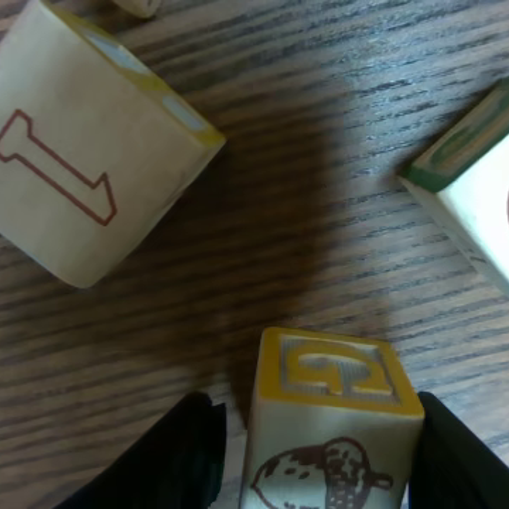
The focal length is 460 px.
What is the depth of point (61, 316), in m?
0.106
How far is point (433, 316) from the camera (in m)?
0.107
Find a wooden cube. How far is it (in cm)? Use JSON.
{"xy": [337, 410], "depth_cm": 7.8}
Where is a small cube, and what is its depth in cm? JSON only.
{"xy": [69, 149], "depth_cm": 6.6}
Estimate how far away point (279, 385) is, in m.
0.082
